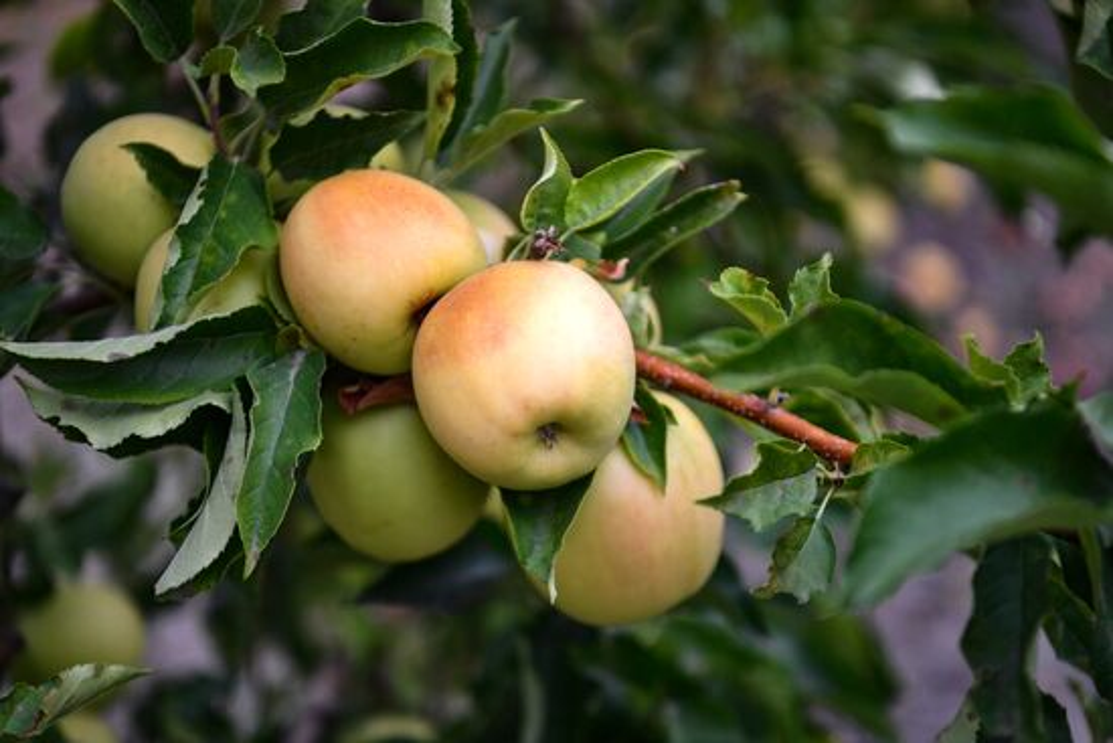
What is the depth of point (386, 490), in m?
0.831
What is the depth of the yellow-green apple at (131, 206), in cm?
86.3
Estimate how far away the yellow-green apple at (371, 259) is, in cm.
80.6
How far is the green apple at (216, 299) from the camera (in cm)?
82.6
